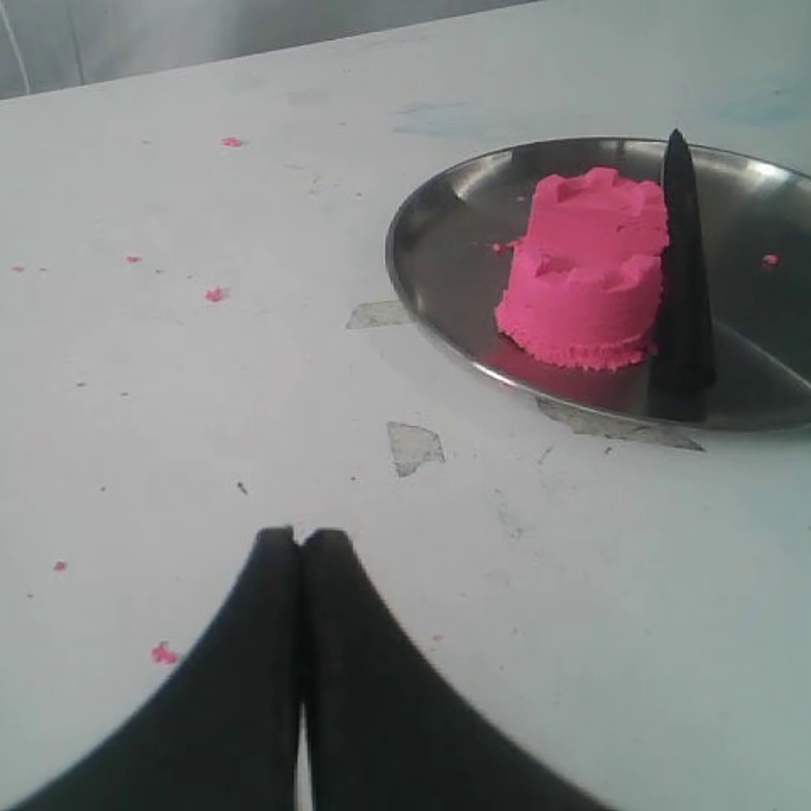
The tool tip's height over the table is 147 mm.
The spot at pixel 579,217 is 32 mm above the table.
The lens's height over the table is 247 mm.
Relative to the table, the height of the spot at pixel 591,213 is 35 mm.
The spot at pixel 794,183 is 17 mm above the table.
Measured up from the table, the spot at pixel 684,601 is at 0 mm.
